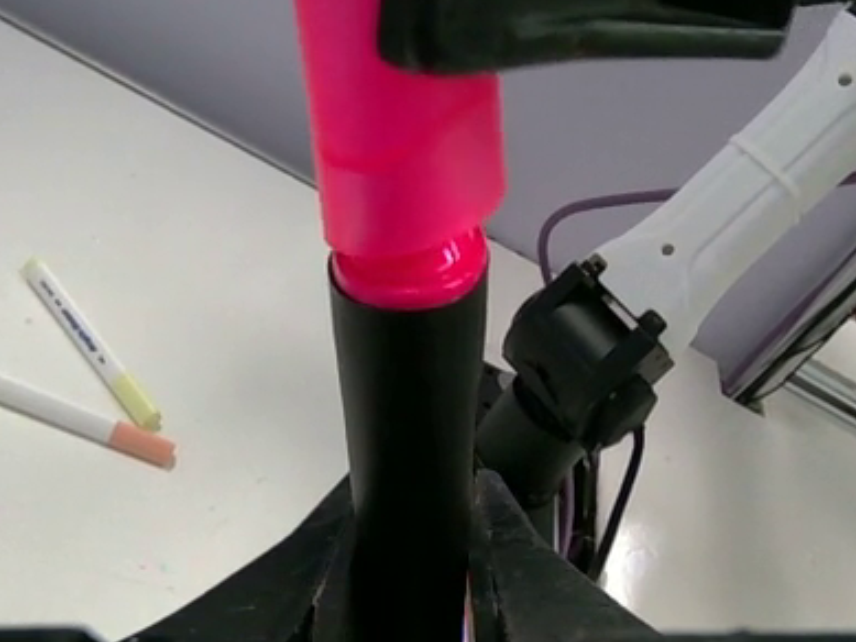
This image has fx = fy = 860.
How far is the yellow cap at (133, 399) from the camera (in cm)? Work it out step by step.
Real size ≈ 3.3 cm
Edges: (117, 381), (158, 428)
Size in pixels = √((158 − 117)² + (428 − 381)²) = 62 px
Depth = focal length × real size ÷ size in pixels = 860 × 3.3 ÷ 62 = 45.8 cm
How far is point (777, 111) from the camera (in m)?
0.44
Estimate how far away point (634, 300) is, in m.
0.46
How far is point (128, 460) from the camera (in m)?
0.42
